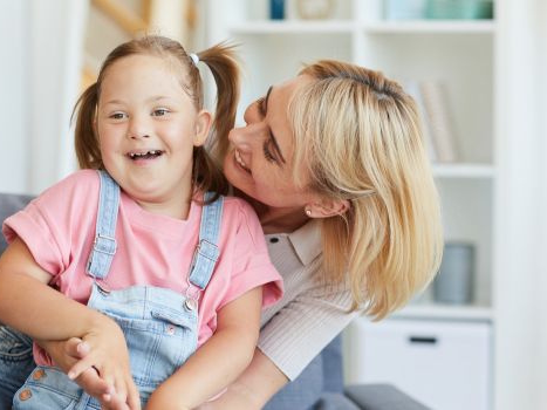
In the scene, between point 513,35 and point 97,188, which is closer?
point 97,188

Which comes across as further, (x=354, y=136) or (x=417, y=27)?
(x=417, y=27)

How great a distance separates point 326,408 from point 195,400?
0.60 m

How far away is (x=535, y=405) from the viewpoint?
390cm

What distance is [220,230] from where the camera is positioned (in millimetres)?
1731

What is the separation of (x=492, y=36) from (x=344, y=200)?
2291mm

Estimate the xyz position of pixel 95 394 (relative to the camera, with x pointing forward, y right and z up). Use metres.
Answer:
(1.45, -0.23, -0.24)

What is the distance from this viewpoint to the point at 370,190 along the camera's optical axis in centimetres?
169

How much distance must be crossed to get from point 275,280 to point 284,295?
0.16 metres

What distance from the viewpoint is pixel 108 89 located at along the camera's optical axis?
1.69 m

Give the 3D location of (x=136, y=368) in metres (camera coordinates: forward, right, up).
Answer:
(1.60, -0.19, -0.23)

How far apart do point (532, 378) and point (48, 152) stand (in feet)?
6.09

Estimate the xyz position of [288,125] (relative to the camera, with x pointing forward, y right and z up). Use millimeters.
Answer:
(1728, 23, 119)

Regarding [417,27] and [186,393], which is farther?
[417,27]

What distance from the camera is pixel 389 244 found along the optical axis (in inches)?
68.4

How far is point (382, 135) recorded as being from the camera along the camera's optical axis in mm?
1692

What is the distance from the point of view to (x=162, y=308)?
5.26ft

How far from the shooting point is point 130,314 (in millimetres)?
1595

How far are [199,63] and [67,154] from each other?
204cm

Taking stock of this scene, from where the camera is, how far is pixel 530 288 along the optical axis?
3.89m

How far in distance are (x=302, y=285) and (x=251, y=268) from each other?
0.65ft
